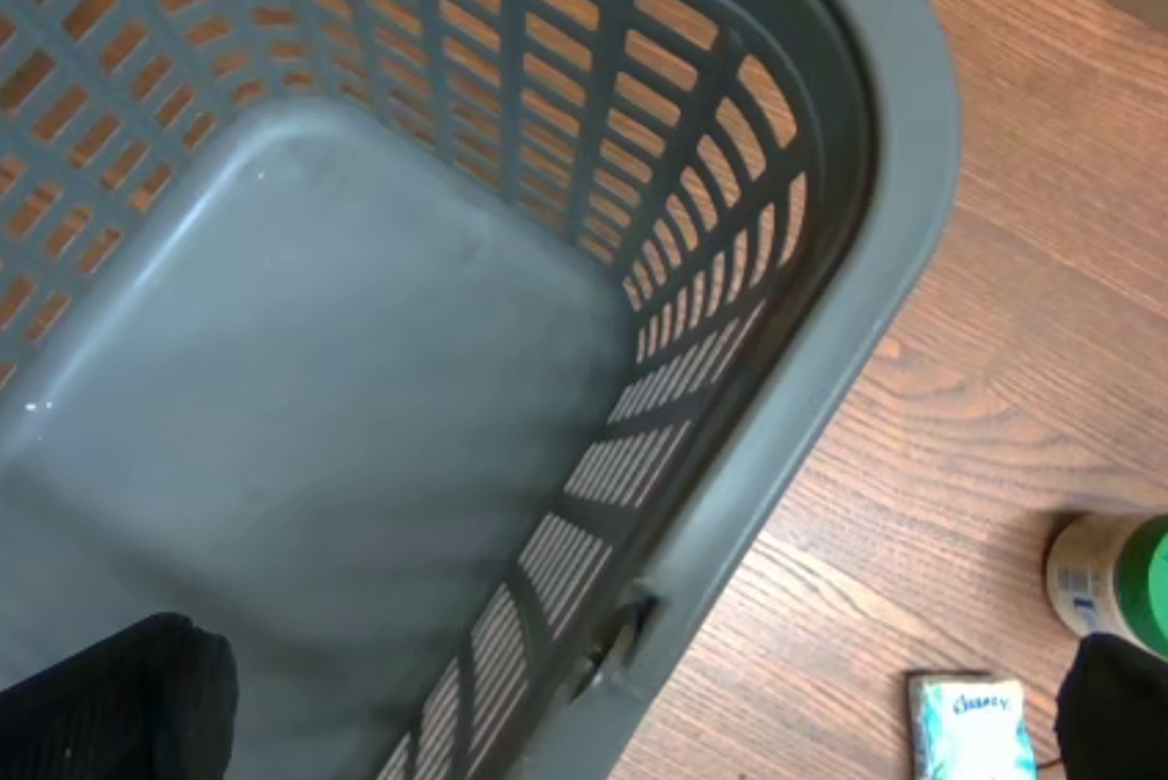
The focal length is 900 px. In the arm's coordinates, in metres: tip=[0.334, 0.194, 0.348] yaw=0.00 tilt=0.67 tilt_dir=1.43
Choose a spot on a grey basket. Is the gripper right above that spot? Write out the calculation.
Grey basket: pixel (353, 188)
Where the gripper would land: (583, 609)
Error right in the image ~ -0.102 m
Error up in the image ~ 0.179 m
Image right, in the arm's axes = (cos(yaw), sin(yaw)) = (cos(0.00), sin(0.00)) = (1.000, 0.000)
Image up, in the arm's axes = (-sin(yaw), cos(yaw)) = (0.000, 1.000)
Move = error right * image right + error up * image up = -0.102 * (1.000, 0.000) + 0.179 * (0.000, 1.000) = (-0.102, 0.179) m
New position = tip + move = (0.334, 0.194) + (-0.102, 0.179) = (0.232, 0.373) m
Length of the move = sqrt((-0.102)**2 + 0.179**2) = 0.206 m
Lined up (within 0.02 m)? 0.206 >= 0.02, so no
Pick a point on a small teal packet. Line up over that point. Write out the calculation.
Small teal packet: pixel (968, 709)
Where the gripper would land: (583, 609)
Error right in the image ~ 0.198 m
Error up in the image ~ -0.064 m
Image right, in the arm's axes = (cos(yaw), sin(yaw)) = (cos(0.00), sin(0.00)) = (1.000, 0.000)
Image up, in the arm's axes = (-sin(yaw), cos(yaw)) = (0.000, 1.000)
Move = error right * image right + error up * image up = 0.198 * (1.000, 0.000) + (-0.064) * (0.000, 1.000) = (0.198, -0.064) m
New position = tip + move = (0.334, 0.194) + (0.198, -0.064) = (0.532, 0.130) m
Length of the move = sqrt(0.198**2 + (-0.064)**2) = 0.208 m
Lined up before the move (within 0.02 m)? 0.208 >= 0.02, so no
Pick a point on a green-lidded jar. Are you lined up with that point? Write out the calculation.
Green-lidded jar: pixel (1158, 580)
Where the gripper would land: (583, 609)
Error right in the image ~ 0.259 m
Error up in the image ~ -0.002 m
Image right, in the arm's axes = (cos(yaw), sin(yaw)) = (cos(0.00), sin(0.00)) = (1.000, 0.000)
Image up, in the arm's axes = (-sin(yaw), cos(yaw)) = (0.000, 1.000)
Move = error right * image right + error up * image up = 0.259 * (1.000, 0.000) + (-0.002) * (0.000, 1.000) = (0.259, -0.002) m
New position = tip + move = (0.334, 0.194) + (0.259, -0.002) = (0.593, 0.192) m
Length of the move = sqrt(0.259**2 + (-0.002)**2) = 0.259 m
Lined up (within 0.02 m)? 0.259 >= 0.02, so no
